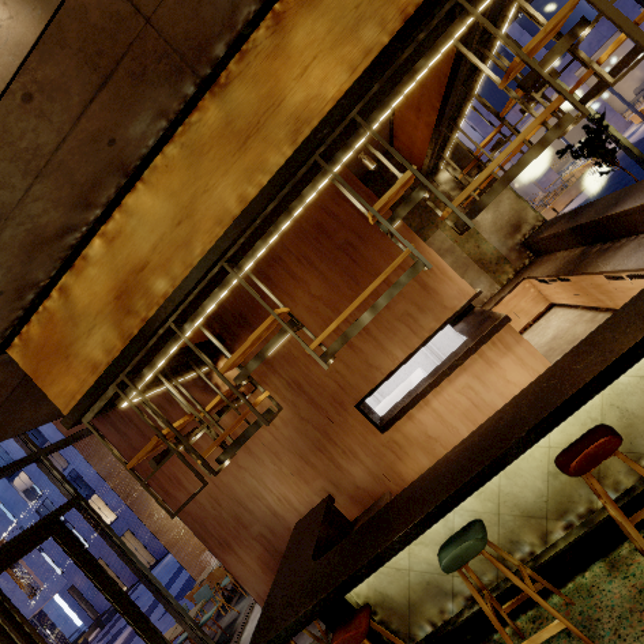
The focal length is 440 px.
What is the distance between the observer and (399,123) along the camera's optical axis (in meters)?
7.98

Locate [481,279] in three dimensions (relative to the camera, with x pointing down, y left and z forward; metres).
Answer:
(-0.88, -3.36, 9.58)

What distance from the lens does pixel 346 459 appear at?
618cm

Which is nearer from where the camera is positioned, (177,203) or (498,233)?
(177,203)

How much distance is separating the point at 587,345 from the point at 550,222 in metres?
6.23

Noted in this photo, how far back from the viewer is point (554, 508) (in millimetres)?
3398

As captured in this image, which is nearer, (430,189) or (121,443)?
(430,189)

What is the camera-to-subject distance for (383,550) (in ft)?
10.2

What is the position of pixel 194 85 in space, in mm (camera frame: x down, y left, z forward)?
(-1785, 977, 3287)

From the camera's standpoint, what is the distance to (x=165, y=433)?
12.6ft

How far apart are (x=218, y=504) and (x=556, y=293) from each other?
668 centimetres

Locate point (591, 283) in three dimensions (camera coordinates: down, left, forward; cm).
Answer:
(-50, -365, 622)

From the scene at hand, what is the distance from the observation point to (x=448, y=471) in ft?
10.8

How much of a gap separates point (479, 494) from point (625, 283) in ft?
11.5

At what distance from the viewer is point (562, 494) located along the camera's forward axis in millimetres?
3383

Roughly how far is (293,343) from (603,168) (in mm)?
19841

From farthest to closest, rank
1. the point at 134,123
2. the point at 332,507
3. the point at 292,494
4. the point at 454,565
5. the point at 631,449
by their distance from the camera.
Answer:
1. the point at 292,494
2. the point at 332,507
3. the point at 631,449
4. the point at 134,123
5. the point at 454,565

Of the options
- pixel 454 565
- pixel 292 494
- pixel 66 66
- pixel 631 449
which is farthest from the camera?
pixel 292 494

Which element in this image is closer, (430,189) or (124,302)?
(430,189)

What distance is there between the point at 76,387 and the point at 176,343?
37.9 inches

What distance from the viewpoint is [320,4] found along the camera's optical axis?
3.22 metres

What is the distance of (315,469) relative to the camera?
625 cm

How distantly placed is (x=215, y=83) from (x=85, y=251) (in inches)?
69.0
